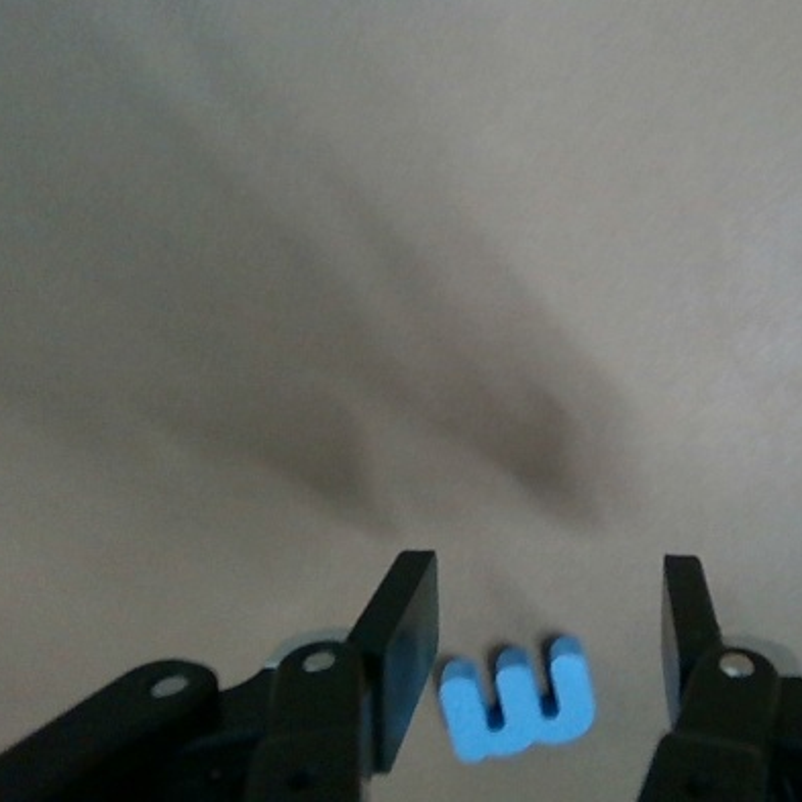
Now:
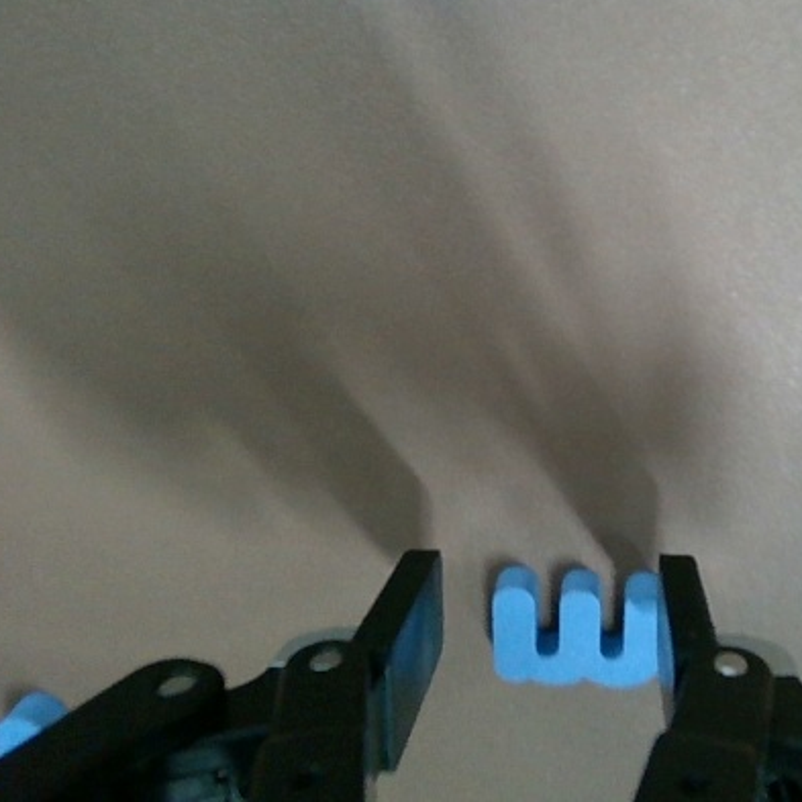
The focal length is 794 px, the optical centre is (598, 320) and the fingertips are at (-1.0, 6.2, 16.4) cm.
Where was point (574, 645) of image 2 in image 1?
[518, 714]
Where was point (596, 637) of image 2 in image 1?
[536, 703]
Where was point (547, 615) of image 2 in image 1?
[489, 694]
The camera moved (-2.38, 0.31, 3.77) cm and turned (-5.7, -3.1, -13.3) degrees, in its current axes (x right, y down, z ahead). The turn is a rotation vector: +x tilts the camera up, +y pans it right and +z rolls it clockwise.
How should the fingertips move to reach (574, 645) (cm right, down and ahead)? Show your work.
Match in image 1: (518, 714)
Lens distortion: small
With the camera's turn undone = (518, 714) rotated by (5.7, 3.1, 13.3) degrees = (488, 596)
Disparity in x = 488 − 574 = -86 px
Pixels from centre = 488 − 598 = -110 px
Depth = (focal length × move right − pixels from centre × move ahead) ÷ disparity = (794 × (-2.38) − (-110) × 3.77) ÷ (-86) = (-1889.72 − (-414.7)) ÷ (-86) = -1475.02 ÷ (-86) = 17.2 cm
Right of the camera = (x − centre x) × depth ÷ focal length = (574 − 598) × 17.2 ÷ 794 = -0.5 cm
Down from the camera = (y − centre y) × depth ÷ focal length = (645 − 320) × 17.2 ÷ 794 = 7.0 cm
From the fingertips = (right, down, depth) − fingertips = (-0.5, 7.0, 17.2) − (-1.0, 6.2, 16.4) = (0.5, 0.8, 0.8) cm
Between the fingers? maybe
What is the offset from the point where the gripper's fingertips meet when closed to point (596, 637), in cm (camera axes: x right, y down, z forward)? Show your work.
Match in image 1: (536, 703)
Lens distortion: small
With the camera's turn undone = (536, 703) rotated by (5.7, 3.1, 13.3) degrees = (507, 590)
Disparity in x = 507 − 596 = -89 px
Pixels from centre = 507 − 598 = -91 px
Depth = (focal length × move right − pixels from centre × move ahead) ÷ disparity = (794 × (-2.38) − (-91) × 3.77) ÷ (-89) = (-1889.72 − (-343.07)) ÷ (-89) = -1546.65 ÷ (-89) = 17.4 cm
Right of the camera = (x − centre x) × depth ÷ focal length = (596 − 598) × 17.4 ÷ 794 = 0.0 cm
Down from the camera = (y − centre y) × depth ÷ focal length = (637 − 320) × 17.4 ÷ 794 = 6.9 cm
From the fingertips = (right, down, depth) − fingertips = (0.0, 6.9, 17.4) − (-1.0, 6.2, 16.4) = (1.0, 0.7, 1.0) cm
Between the fingers? maybe
